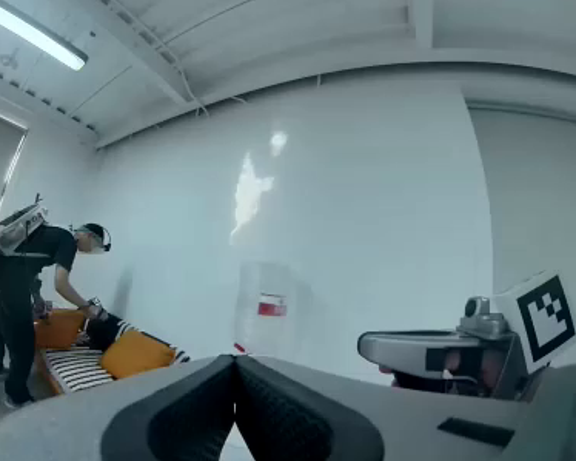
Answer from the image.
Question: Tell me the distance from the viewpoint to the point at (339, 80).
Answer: Approx. 1648 millimetres

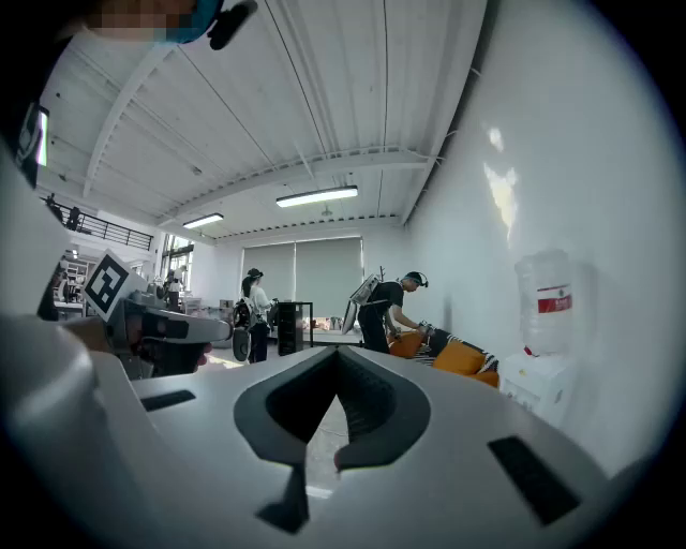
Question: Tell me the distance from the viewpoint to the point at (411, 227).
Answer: Approx. 3334 millimetres

